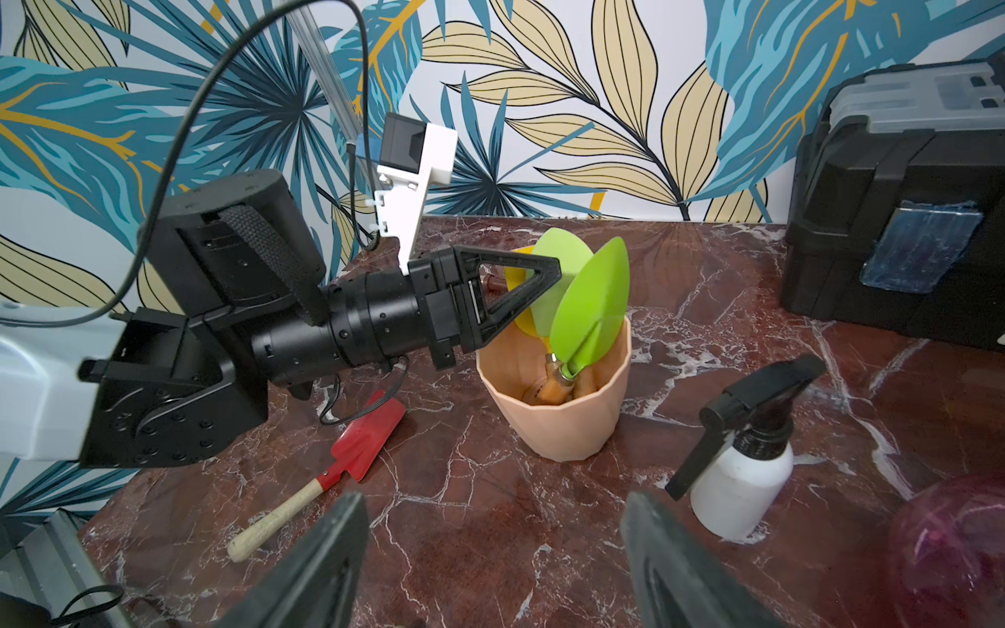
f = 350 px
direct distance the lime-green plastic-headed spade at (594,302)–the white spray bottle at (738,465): 13.2 cm
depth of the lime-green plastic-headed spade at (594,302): 26.1 cm
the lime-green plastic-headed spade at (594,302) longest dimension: 11.3 cm
